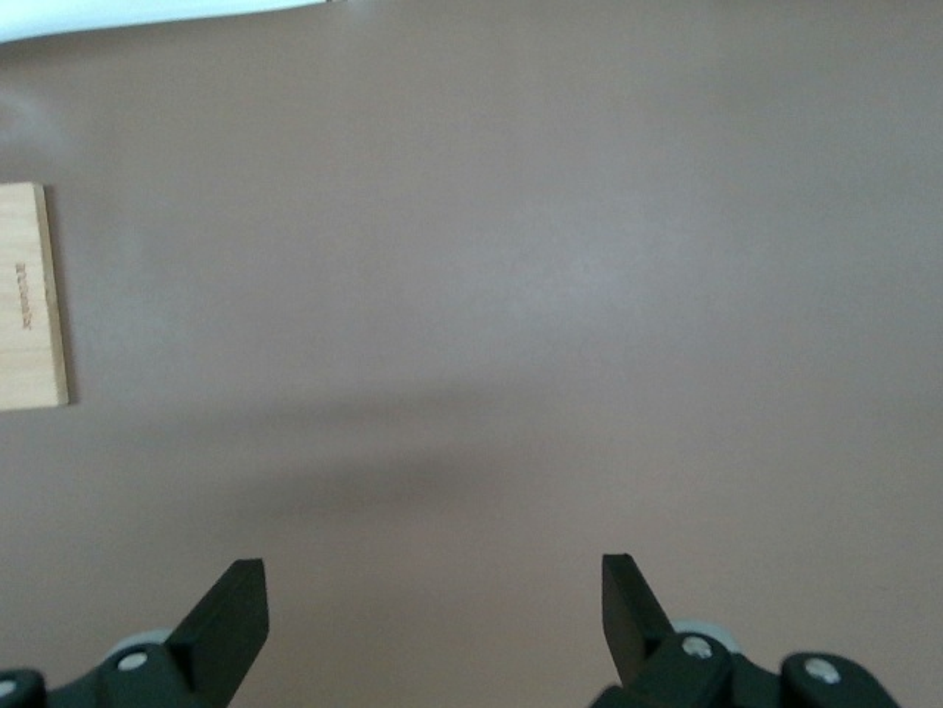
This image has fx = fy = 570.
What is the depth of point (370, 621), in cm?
62.7
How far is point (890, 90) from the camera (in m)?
0.588
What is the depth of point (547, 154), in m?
0.601
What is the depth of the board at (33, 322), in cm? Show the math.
True span: about 23.9 cm
Edges: (33, 185), (33, 407)
Span in the image = 407 - 185 = 222 px
Distance = focal length * true span / span in the image = 570 * 23.9 / 222 = 61.4 cm
